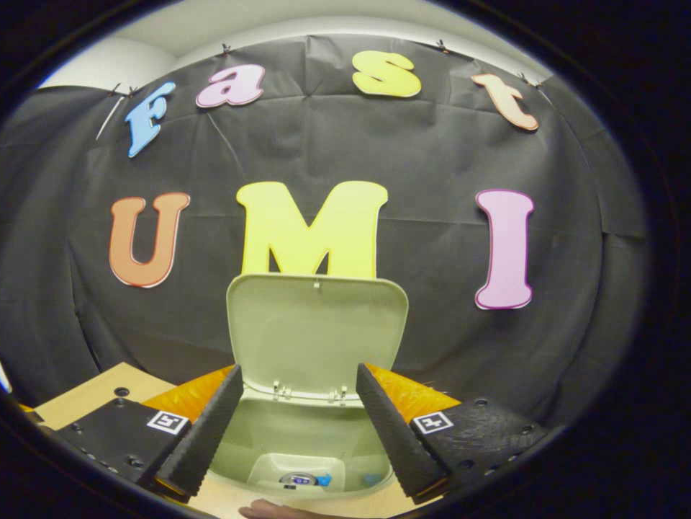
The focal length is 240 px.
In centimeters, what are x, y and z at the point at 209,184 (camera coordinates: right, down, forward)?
(-33.5, -22.5, 48.4)

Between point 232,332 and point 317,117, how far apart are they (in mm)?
583

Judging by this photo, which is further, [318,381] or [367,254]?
[367,254]

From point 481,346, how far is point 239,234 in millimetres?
673

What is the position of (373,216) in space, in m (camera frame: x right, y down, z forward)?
(0.064, -0.105, 0.493)

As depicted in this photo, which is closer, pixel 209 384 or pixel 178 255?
pixel 209 384

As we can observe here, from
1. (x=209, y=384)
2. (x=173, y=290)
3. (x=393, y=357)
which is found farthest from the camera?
(x=173, y=290)

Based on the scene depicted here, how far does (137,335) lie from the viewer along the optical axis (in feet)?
1.480

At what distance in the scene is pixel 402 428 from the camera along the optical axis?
0.224ft

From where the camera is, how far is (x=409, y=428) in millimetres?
67

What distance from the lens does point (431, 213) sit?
0.479m

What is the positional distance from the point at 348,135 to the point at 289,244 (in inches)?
13.41

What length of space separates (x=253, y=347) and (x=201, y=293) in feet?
1.142

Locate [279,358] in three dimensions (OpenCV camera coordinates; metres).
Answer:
(-0.074, 0.134, 0.242)

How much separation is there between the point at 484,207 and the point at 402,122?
0.306 meters

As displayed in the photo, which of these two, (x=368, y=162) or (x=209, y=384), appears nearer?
(x=209, y=384)

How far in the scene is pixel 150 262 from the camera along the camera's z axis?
45.7 cm

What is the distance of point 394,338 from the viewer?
238mm

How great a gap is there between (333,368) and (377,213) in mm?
366

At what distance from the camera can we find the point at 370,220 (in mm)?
493

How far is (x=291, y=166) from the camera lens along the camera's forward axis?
498 mm

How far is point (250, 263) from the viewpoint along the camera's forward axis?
0.496 metres

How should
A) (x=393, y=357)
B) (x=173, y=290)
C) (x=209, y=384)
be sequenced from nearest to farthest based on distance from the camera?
(x=209, y=384)
(x=393, y=357)
(x=173, y=290)
